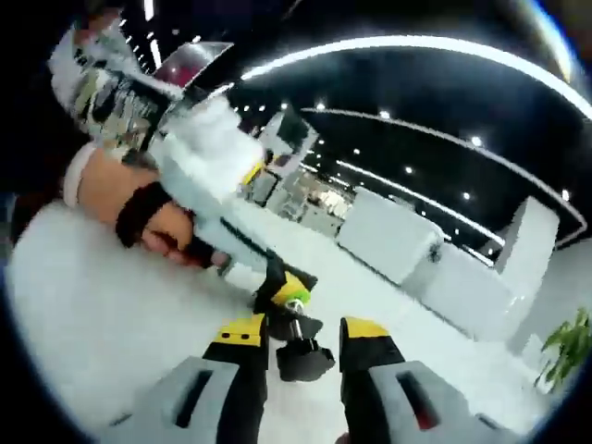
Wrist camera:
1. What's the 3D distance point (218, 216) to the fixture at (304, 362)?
5 inches
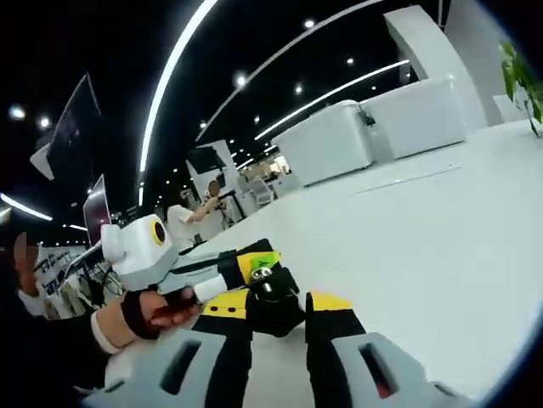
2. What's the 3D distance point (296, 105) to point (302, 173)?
173 inches
